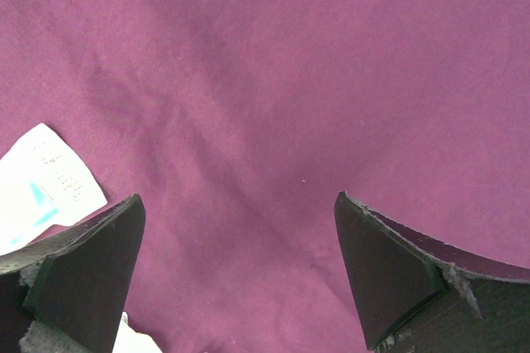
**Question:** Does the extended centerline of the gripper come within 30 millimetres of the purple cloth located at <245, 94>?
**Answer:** yes

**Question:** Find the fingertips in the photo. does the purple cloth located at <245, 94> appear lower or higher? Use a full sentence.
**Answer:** The purple cloth located at <245, 94> is higher in the photo.

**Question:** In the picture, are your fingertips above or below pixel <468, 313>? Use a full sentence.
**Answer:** The fingertips appear above pixel <468, 313> in the picture.

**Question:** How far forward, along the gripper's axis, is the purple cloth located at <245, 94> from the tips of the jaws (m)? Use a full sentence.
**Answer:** The forward distance from the fingertips along the approach axis to the purple cloth located at <245, 94> is 0.089 metres.

